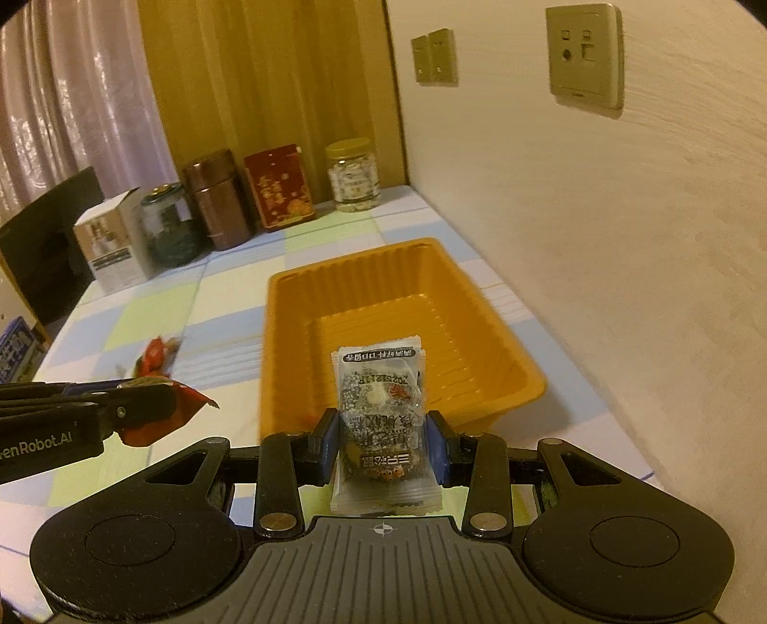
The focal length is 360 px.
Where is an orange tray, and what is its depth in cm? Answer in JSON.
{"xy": [403, 289], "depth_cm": 45.5}
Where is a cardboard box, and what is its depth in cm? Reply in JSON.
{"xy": [108, 233], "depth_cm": 55.0}
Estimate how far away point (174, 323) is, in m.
0.509
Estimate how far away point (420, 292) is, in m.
0.458
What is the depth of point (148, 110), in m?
1.097
